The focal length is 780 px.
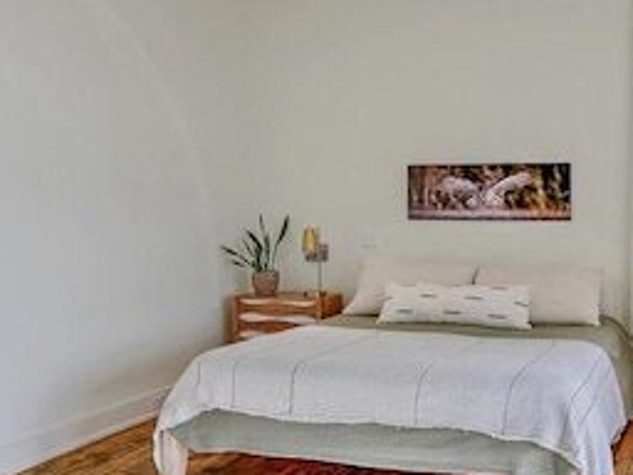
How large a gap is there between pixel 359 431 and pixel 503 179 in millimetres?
2248

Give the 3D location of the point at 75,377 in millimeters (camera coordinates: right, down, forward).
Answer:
(-1226, 729, 4519)

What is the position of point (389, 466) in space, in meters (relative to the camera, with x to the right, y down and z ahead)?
(0.32, 0.95, 3.31)

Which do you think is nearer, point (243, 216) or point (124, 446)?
point (124, 446)

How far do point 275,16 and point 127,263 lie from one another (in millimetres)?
2125

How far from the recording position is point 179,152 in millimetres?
5212

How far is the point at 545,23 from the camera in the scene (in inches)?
189

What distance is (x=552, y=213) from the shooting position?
191 inches

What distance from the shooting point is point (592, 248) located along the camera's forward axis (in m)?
4.75

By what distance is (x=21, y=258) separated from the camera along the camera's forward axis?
420cm

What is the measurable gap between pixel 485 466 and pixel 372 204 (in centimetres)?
263

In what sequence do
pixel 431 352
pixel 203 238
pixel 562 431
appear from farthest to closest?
pixel 203 238 → pixel 431 352 → pixel 562 431

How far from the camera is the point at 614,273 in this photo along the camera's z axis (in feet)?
15.4

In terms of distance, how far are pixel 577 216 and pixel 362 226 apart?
152 cm

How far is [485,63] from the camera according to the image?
501cm

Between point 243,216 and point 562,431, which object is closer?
point 562,431

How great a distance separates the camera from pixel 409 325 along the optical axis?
4.52 m

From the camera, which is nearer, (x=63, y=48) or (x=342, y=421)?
(x=342, y=421)

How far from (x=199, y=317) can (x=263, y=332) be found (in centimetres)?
43

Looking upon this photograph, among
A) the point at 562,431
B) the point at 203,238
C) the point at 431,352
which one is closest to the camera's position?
the point at 562,431

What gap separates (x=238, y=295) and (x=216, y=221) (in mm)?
557

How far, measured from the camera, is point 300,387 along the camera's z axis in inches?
136

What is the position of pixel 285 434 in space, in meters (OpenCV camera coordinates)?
(-0.11, 0.85, 3.55)
